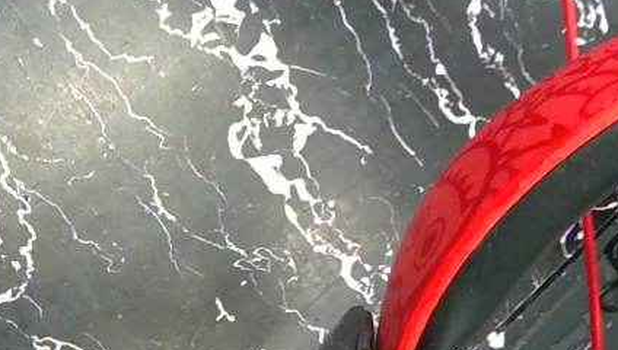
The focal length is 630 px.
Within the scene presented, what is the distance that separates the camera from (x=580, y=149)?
88mm

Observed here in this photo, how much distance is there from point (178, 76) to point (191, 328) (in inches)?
5.46

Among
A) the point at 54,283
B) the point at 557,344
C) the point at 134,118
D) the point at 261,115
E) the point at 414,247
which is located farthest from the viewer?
the point at 557,344

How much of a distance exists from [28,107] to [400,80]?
21.5 centimetres

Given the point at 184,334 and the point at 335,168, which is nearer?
the point at 184,334

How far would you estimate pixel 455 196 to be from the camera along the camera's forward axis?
0.102 metres

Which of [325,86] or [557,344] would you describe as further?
[557,344]

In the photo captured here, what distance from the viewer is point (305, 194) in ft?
1.272

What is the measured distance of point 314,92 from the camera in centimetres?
39.6

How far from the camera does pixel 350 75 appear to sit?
406 mm

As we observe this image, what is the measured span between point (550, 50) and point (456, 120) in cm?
10.7

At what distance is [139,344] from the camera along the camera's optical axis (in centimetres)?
34.4

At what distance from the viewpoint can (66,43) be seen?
13.62 inches

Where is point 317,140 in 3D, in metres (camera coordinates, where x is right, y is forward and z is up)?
(0.006, 0.394, 0.020)

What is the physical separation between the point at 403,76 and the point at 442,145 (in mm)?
53

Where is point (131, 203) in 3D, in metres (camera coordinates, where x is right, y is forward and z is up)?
(-0.092, 0.350, -0.016)

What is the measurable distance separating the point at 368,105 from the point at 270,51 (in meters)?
0.069

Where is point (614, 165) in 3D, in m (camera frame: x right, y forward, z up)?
(0.046, 0.089, 0.002)

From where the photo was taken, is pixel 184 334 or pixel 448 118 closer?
pixel 184 334

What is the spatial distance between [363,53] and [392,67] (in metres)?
0.022

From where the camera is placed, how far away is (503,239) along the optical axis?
0.304 ft

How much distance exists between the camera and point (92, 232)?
342mm

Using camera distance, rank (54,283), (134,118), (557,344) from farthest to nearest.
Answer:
(557,344) → (134,118) → (54,283)
